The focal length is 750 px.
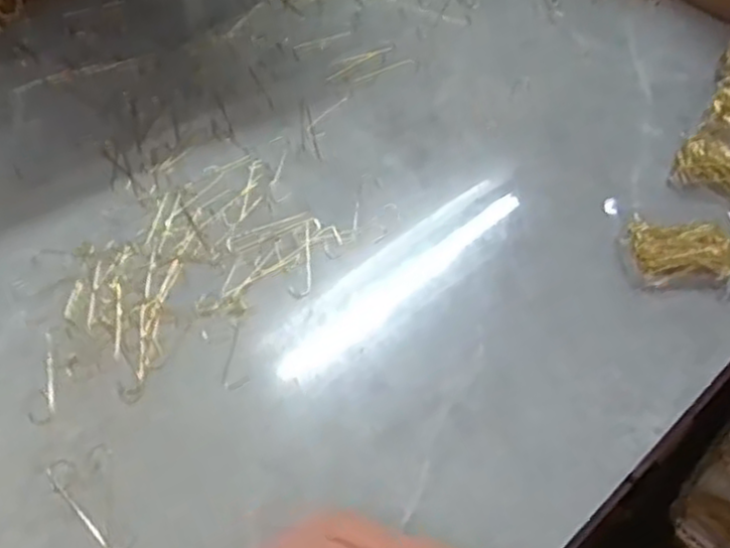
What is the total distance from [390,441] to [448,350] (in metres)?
0.072

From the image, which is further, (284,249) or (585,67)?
(585,67)

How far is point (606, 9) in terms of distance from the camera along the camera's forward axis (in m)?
0.690

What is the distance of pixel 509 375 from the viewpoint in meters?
0.455

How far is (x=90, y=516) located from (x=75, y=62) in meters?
0.381

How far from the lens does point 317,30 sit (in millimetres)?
651

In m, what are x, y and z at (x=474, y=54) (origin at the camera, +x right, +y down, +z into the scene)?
(0.094, -0.188, 0.643)

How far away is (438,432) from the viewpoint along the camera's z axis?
0.430 m

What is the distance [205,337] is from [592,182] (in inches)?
12.21

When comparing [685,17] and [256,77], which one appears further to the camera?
[685,17]

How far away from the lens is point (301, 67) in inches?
24.58

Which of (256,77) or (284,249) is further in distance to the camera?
(256,77)

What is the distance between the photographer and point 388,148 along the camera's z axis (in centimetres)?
56.8

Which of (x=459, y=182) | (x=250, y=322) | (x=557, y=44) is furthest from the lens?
(x=557, y=44)

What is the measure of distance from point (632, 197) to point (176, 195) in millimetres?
330

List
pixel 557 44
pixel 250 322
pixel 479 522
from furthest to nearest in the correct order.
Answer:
pixel 557 44, pixel 250 322, pixel 479 522

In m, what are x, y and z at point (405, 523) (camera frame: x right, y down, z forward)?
(0.021, 0.132, 0.397)

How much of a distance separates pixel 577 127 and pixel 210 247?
30.5 centimetres

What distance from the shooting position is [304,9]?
2.201ft

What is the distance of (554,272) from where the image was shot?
0.500 meters

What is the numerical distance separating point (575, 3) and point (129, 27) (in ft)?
1.311

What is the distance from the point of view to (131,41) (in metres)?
0.633

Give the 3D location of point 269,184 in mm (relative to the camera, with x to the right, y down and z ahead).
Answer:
(-68, -63, 535)
